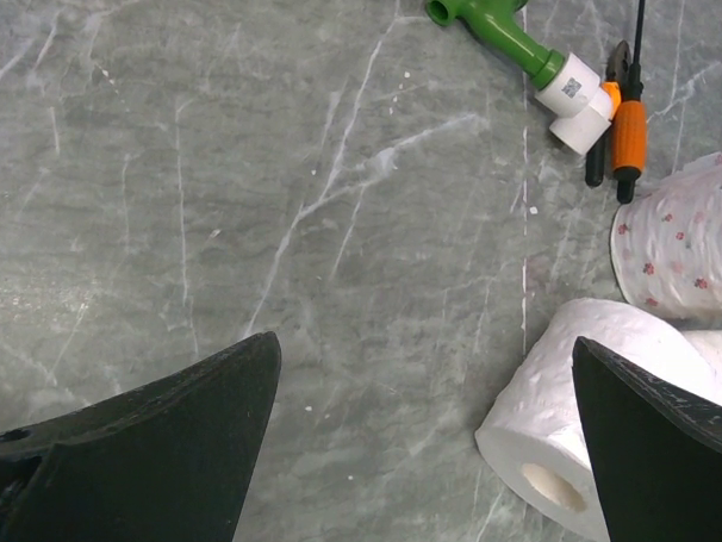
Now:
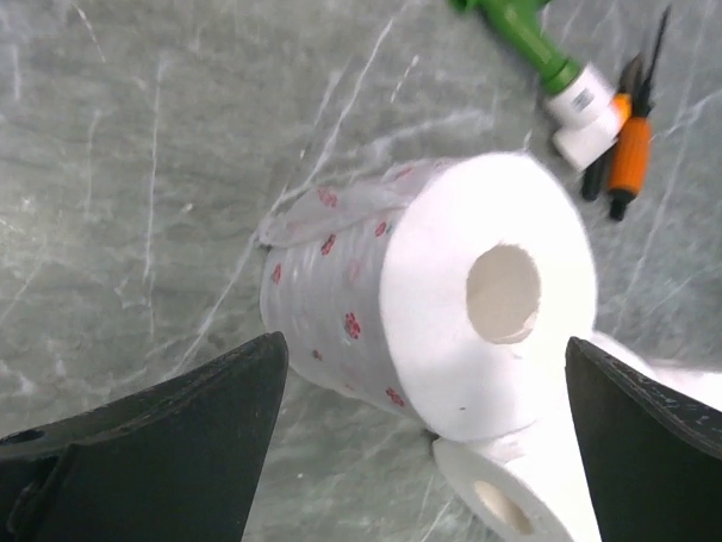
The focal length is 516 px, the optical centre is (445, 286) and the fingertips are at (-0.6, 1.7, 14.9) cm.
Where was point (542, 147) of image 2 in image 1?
[541, 139]
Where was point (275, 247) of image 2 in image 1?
[300, 260]
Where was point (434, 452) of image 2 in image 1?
[477, 442]
